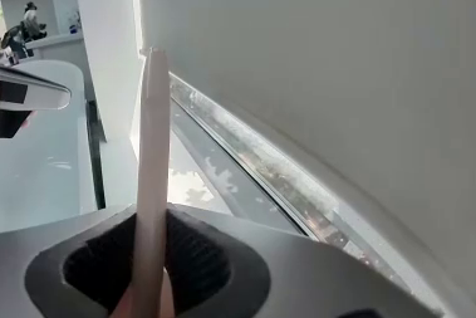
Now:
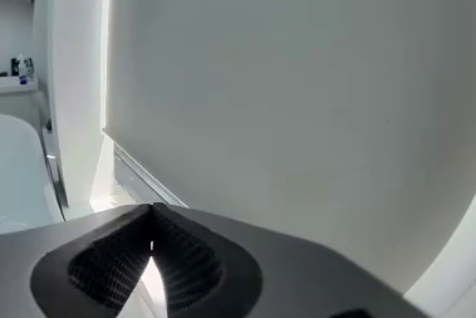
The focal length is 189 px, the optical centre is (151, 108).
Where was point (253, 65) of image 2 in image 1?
out of view
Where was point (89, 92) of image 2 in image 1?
[119, 6]
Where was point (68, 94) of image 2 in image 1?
[93, 10]
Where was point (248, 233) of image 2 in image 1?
on the gripper
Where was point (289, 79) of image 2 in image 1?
out of view
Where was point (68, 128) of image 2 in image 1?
[98, 50]
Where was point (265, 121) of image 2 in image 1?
out of view
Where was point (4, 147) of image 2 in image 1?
hidden
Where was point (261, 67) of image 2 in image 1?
out of view
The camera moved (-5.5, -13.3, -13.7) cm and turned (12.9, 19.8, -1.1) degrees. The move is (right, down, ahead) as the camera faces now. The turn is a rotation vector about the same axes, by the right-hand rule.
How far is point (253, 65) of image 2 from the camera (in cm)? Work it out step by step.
Match in image 1: out of view, so can't triangulate
Estimated depth ≈ 22.8 cm
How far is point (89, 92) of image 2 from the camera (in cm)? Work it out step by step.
Match in image 1: (119, 6)
Lens distortion: too large to triangulate
Estimated depth ≈ 64.9 cm
